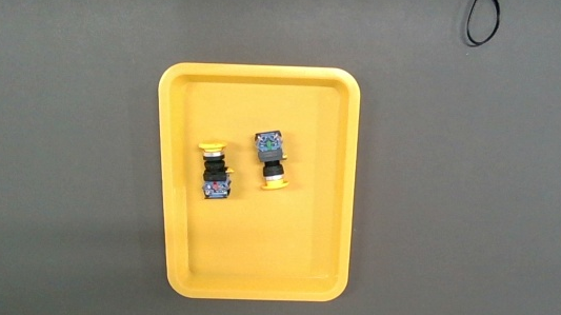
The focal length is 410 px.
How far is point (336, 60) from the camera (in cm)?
55.5
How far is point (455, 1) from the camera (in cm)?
53.7
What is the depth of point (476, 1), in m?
0.537
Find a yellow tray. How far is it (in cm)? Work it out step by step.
Location: (259, 250)
Endpoints: (252, 300), (260, 66)
Apparent size = √((260 − 252)² + (300 − 66)²) = 234 px
Real size ≈ 33.7 cm
Distance from the camera = focal length × real size / apparent size = 410 × 33.7 / 234 = 59.0 cm
